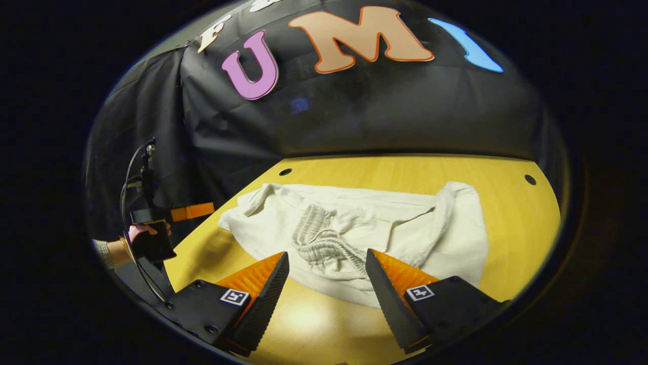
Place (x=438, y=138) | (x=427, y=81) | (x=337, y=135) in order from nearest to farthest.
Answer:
(x=427, y=81)
(x=438, y=138)
(x=337, y=135)

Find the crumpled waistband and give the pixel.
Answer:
(319, 238)

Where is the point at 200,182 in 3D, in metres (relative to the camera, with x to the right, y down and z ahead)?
(-0.709, -0.027, 0.730)

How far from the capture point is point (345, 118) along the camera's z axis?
0.44 meters

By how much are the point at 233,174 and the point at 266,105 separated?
46.9cm

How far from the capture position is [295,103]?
1.475ft

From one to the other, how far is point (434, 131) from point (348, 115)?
25.8 cm

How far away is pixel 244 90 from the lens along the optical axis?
0.43 meters

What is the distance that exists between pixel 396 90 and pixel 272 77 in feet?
1.22

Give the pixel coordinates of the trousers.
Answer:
(405, 223)

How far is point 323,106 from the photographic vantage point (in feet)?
1.42

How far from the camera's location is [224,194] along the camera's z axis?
2.821 ft

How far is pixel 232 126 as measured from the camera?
0.57m

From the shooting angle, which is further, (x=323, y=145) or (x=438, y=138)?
(x=323, y=145)

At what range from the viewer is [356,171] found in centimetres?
51.1

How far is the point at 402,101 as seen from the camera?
34.0cm

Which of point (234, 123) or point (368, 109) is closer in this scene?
point (368, 109)

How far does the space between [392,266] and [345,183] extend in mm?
391

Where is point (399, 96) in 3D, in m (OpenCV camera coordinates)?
(0.197, -0.268, 0.333)
